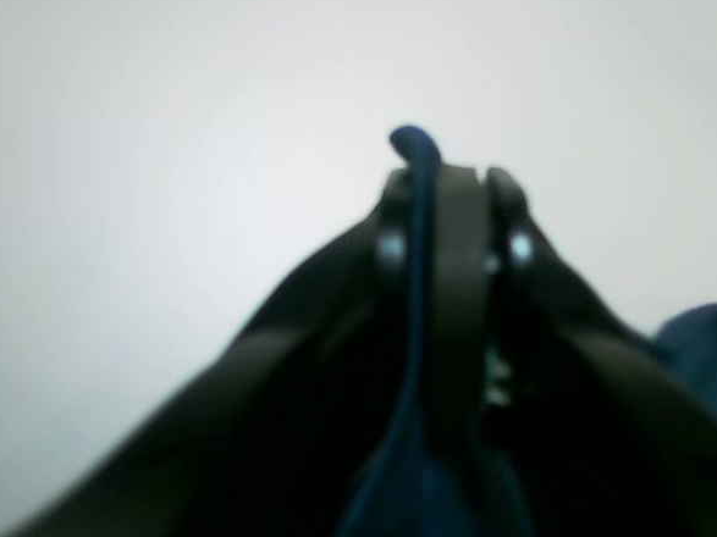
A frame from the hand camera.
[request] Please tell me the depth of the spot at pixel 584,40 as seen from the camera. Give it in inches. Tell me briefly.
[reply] The spot at pixel 584,40 has a depth from the camera of 6.8 in.
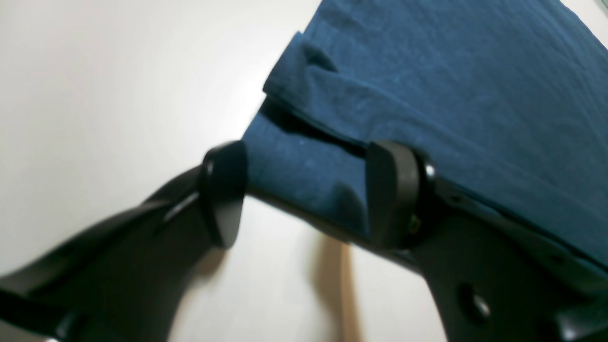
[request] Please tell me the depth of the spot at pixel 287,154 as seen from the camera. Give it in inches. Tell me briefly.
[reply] The spot at pixel 287,154 has a depth from the camera of 5.4 in.
